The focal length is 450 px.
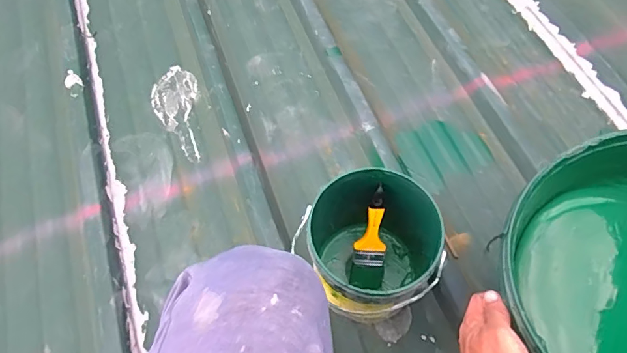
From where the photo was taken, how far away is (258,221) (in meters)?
0.776

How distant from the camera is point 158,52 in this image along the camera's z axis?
3.306ft

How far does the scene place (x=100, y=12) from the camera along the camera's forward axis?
1.076m

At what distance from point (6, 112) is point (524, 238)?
39.68 inches

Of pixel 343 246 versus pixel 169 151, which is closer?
pixel 343 246

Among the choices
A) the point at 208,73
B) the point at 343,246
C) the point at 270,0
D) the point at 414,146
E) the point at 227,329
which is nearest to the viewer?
the point at 227,329

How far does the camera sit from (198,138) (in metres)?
0.887

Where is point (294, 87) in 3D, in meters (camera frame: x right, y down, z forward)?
(-0.039, -0.187, 0.935)

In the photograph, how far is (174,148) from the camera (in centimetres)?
87.6

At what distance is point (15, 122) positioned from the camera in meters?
0.929

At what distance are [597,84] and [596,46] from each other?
0.324 ft

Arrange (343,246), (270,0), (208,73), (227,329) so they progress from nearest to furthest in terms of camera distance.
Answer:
(227,329) < (343,246) < (208,73) < (270,0)

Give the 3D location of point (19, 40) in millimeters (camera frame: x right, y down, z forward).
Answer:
(-678, -313, 1026)

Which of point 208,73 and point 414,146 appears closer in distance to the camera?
point 414,146

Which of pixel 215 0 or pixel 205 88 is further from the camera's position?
pixel 215 0

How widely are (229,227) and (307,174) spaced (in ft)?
0.576

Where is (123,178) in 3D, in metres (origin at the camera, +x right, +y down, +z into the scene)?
(-0.367, 0.003, 0.860)

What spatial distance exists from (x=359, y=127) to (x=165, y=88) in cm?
42.2

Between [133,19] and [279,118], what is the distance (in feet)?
1.557

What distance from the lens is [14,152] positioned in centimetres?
88.1

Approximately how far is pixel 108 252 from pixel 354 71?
0.586 m

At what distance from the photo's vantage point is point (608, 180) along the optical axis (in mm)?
526

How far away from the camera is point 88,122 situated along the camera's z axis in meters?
0.895
